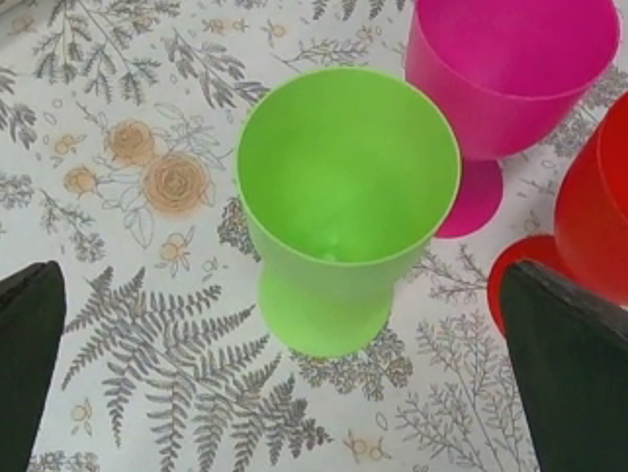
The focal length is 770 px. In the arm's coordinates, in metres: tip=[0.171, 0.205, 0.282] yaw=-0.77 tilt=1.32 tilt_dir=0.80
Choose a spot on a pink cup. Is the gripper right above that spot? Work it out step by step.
Pink cup: pixel (517, 22)
Going straight down, the gripper lands at: (289, 445)
Error right in the image ≈ 0.110 m
Error up in the image ≈ 0.179 m
Image right, in the arm's axes = (cos(yaw), sin(yaw)) = (cos(-0.77), sin(-0.77)) = (0.718, -0.696)
Image up, in the arm's axes = (-sin(yaw), cos(yaw)) = (0.696, 0.718)
Move = error right * image right + error up * image up = 0.110 * (0.718, -0.696) + 0.179 * (0.696, 0.718) = (0.204, 0.052) m
Target = tip + move = (0.171, 0.205) + (0.204, 0.052) = (0.375, 0.257) m
Length of the move = sqrt(0.204^2 + 0.052^2) = 0.211 m
Lined up (within 0.02 m)? 0.211 >= 0.02, so no
